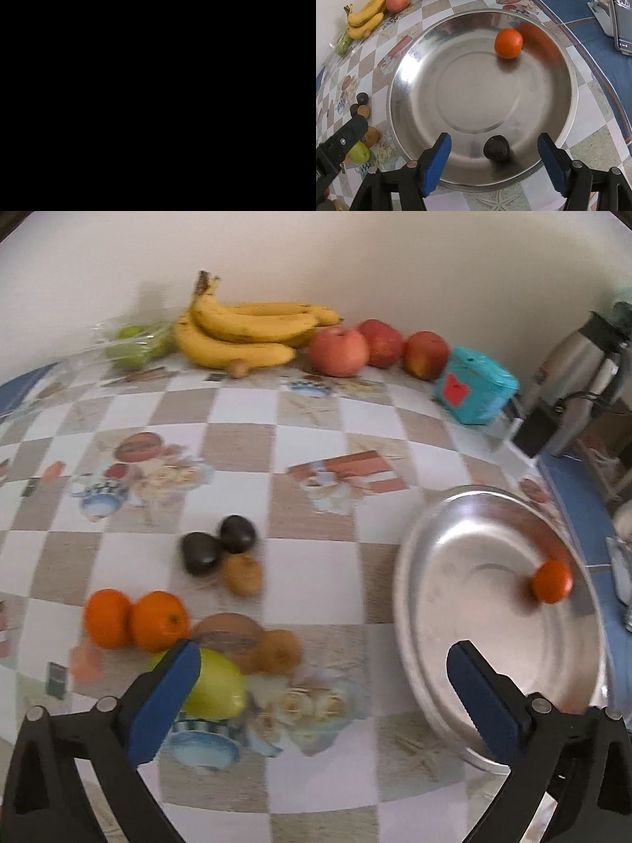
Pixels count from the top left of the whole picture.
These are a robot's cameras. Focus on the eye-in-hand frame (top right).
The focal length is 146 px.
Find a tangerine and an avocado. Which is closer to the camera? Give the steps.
Tangerine: at (508, 43), depth ≈ 17.0 cm
Avocado: at (496, 148), depth ≈ 13.7 cm
Depths: 13.7 < 17.0
Closer to the camera: avocado
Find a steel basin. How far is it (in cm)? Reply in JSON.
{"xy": [403, 66], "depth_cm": 17.8}
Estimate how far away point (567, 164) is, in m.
0.07
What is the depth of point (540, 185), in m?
0.14
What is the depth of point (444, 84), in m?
0.19
